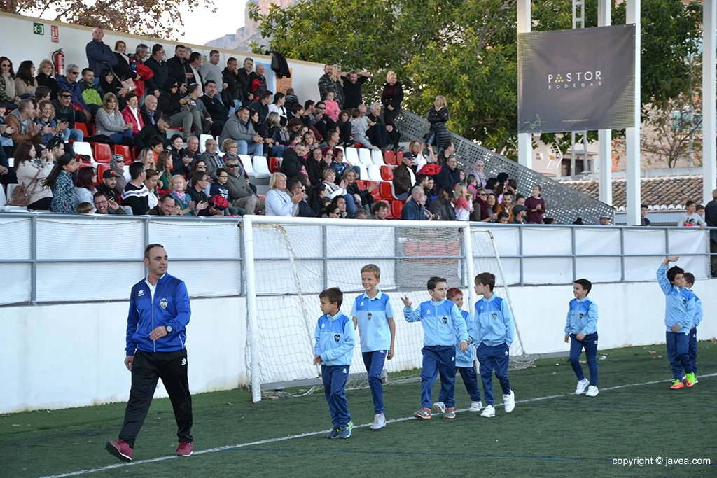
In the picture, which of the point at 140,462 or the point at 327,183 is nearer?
the point at 140,462

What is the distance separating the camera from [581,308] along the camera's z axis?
11.6 m

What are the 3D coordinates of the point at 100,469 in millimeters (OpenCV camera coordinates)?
(-1947, 1743, 7328)

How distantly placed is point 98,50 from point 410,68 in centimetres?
1375

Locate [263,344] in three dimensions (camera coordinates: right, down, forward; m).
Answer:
(-1.18, 1.31, 12.03)

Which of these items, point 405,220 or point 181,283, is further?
point 405,220

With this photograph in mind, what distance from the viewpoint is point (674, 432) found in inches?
340

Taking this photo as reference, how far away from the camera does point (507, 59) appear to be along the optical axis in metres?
28.5

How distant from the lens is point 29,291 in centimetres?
1030

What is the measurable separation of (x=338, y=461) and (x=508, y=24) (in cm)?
2352

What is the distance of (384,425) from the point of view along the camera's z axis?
923cm

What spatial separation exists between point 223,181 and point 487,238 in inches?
171

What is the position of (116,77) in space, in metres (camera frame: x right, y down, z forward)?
(-3.99, -2.67, 16.03)

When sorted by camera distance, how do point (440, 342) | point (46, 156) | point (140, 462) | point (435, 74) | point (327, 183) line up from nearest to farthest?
point (140, 462), point (440, 342), point (46, 156), point (327, 183), point (435, 74)

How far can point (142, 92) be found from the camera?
16.6 m

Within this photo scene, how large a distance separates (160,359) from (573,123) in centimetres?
1406

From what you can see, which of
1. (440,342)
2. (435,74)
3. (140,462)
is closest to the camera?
(140,462)

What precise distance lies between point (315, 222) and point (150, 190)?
2.19 metres

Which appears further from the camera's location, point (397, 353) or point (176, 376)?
point (397, 353)

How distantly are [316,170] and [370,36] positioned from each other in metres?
14.2

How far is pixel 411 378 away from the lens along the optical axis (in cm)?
1334

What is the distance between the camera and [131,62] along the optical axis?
1661 cm

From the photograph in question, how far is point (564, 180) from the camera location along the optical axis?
169 feet
